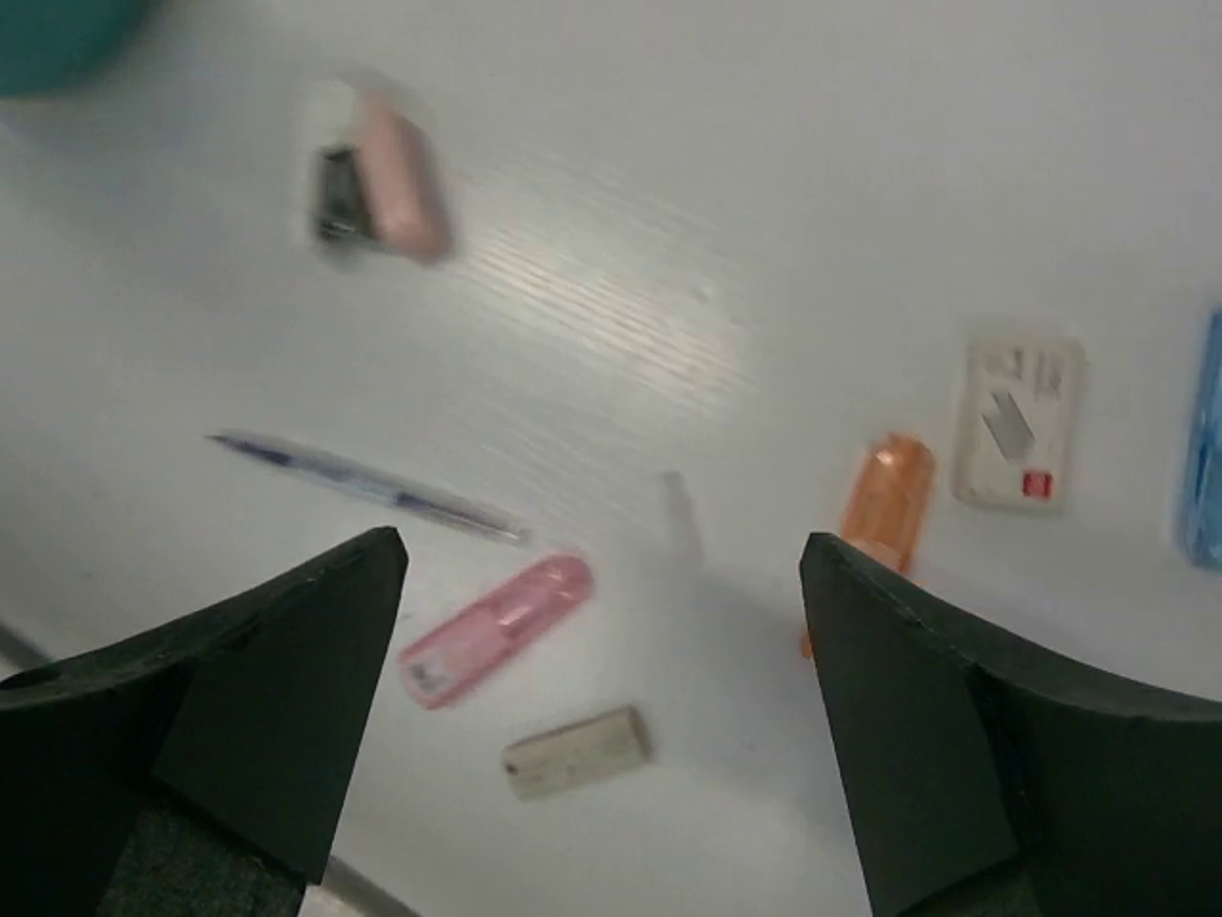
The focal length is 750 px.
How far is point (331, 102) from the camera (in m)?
0.321
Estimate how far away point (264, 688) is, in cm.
9.4
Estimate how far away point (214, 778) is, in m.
0.083
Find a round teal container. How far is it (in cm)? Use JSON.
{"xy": [52, 39], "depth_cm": 29.0}
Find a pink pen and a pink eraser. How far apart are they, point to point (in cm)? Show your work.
Pink pen: pixel (493, 629), depth ≈ 29.7 cm
Pink eraser: pixel (392, 148), depth ≈ 28.8 cm
Difference across the image ≈ 19.2 cm
Depth difference = 29.7 - 28.8 = 0.9 cm
Total distance = sqrt(difference across the image^2 + depth difference^2) = sqrt(19.2^2 + 0.9^2) = 19.2 cm
